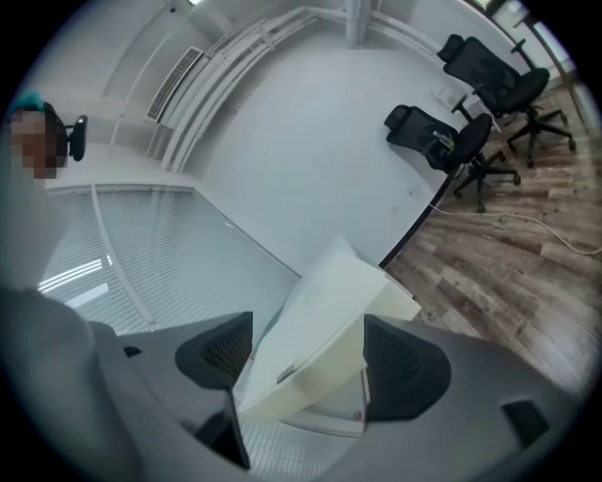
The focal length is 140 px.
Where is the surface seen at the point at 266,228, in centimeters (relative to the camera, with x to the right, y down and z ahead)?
(-39.3, -15.5, 147.1)

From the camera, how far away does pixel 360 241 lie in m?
1.414

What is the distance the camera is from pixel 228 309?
0.656 metres

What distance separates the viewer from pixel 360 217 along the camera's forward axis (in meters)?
1.359

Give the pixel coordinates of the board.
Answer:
(324, 281)

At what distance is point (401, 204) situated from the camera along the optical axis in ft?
4.192

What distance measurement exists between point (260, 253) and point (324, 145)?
1236mm

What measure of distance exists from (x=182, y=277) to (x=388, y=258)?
1.776m

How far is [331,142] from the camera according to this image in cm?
122.3

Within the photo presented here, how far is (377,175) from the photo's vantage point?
1.241 metres

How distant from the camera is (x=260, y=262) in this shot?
117.4 centimetres

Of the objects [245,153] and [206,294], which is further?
[245,153]

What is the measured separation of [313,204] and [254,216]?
0.647m

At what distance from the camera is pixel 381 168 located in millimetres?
1217

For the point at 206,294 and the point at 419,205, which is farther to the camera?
the point at 419,205

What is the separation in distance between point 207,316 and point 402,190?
1.853m

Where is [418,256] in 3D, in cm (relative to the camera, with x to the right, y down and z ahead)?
(104.5, 12.4, 108.4)

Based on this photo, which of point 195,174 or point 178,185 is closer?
point 178,185
